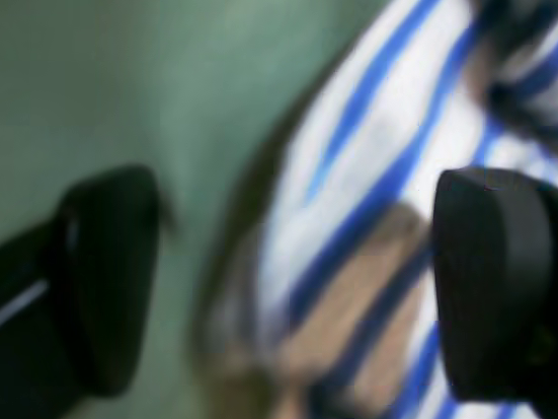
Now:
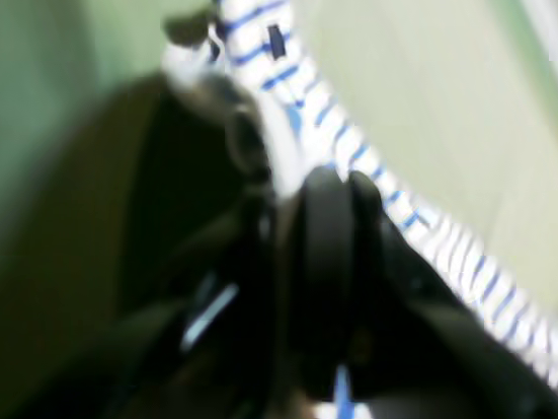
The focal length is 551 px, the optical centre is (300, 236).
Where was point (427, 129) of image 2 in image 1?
out of view
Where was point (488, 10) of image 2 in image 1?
out of view
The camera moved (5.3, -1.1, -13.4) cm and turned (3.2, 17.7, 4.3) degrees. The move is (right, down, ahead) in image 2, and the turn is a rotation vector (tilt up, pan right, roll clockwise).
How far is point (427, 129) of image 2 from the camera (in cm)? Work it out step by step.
Same point in image 1: out of view, so can't triangulate
Estimated depth ≈ 42.9 cm
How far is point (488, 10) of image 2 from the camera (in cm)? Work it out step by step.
Same point in image 1: out of view, so can't triangulate
Estimated depth ≈ 51.0 cm
